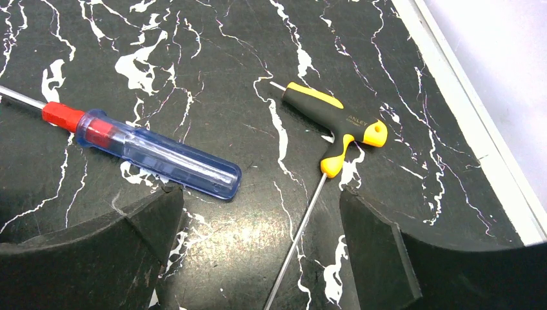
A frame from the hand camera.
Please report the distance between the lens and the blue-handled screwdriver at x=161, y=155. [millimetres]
160
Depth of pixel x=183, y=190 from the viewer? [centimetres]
17.2
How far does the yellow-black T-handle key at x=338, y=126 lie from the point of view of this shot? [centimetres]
19.2
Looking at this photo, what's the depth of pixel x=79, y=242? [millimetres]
72
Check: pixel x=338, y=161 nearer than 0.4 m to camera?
yes
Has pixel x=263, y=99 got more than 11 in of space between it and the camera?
no
